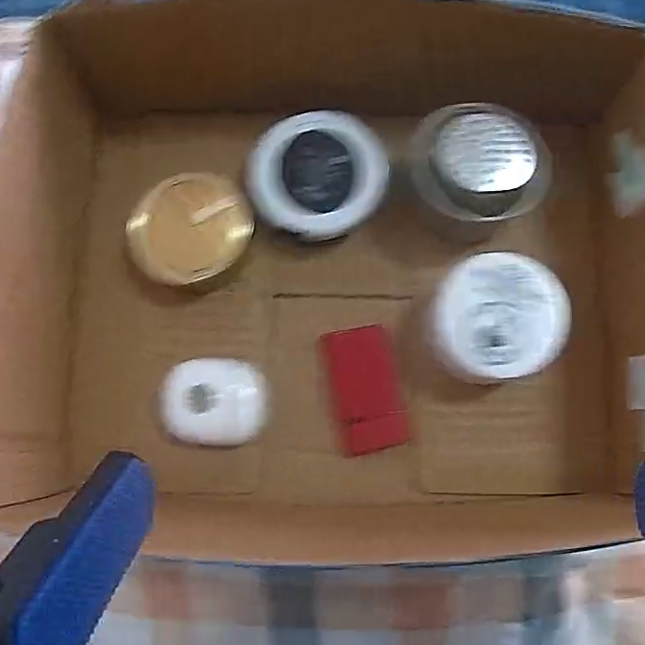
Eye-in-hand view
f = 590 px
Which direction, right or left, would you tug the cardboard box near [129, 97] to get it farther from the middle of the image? left
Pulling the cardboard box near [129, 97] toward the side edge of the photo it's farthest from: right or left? right
